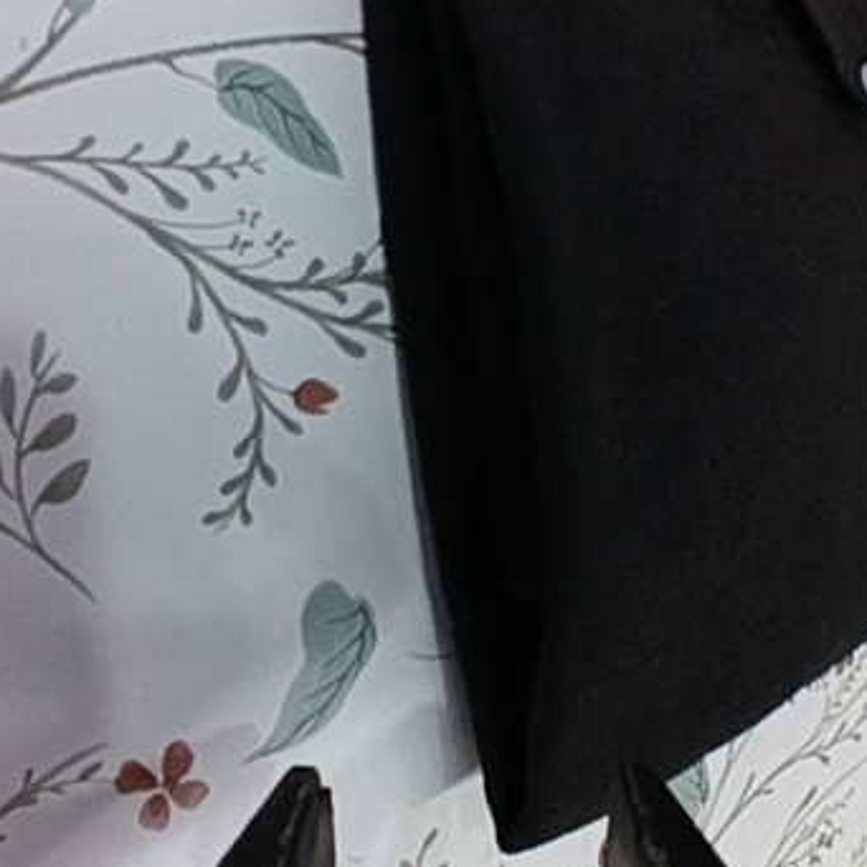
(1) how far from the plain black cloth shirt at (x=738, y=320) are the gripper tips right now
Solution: roughly 9.5 cm
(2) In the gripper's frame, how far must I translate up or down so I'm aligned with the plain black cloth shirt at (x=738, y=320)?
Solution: up: 3.0 cm
